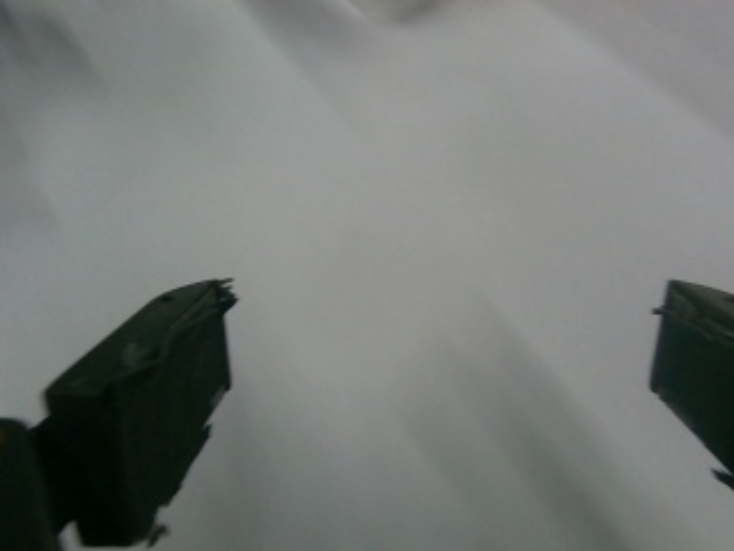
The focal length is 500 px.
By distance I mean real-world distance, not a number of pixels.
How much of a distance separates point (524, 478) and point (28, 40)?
0.868ft

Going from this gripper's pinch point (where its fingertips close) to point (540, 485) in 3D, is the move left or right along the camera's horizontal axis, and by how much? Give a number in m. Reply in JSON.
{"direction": "right", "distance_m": 0.031}

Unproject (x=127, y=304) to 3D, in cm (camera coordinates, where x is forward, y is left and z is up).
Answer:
(17.1, 8.0, -1.0)

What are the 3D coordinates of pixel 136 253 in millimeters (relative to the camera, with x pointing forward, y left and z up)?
(177, 80, 8)

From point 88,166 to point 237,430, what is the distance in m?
0.119

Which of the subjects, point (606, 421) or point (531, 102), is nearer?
point (606, 421)

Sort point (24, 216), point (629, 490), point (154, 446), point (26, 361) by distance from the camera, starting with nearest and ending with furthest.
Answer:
point (154, 446) → point (629, 490) → point (26, 361) → point (24, 216)

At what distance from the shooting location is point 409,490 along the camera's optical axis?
0.447ft

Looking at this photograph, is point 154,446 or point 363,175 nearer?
point 154,446

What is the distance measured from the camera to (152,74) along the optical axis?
208mm

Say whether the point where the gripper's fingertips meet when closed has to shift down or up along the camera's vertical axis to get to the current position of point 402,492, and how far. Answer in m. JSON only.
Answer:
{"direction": "down", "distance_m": 0.053}

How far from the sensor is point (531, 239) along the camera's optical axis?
0.513ft

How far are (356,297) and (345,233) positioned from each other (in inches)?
0.92

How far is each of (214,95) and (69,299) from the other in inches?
3.64

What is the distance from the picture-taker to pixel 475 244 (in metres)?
0.159

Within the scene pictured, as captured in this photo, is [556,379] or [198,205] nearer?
[556,379]

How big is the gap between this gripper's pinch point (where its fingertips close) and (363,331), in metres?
0.048

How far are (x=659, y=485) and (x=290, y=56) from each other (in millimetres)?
194

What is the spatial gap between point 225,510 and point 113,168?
0.130 meters

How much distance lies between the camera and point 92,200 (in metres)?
0.188

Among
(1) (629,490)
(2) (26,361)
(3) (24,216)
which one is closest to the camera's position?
(1) (629,490)

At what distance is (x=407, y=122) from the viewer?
0.595ft

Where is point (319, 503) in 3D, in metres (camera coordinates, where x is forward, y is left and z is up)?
(0.139, 0.013, -0.063)

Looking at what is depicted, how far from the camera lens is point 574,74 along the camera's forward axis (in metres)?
0.178

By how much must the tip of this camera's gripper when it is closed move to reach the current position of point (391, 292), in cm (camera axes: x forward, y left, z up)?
(4.7, 0.8, 0.1)

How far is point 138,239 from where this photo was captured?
179 millimetres

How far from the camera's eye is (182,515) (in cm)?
14.4
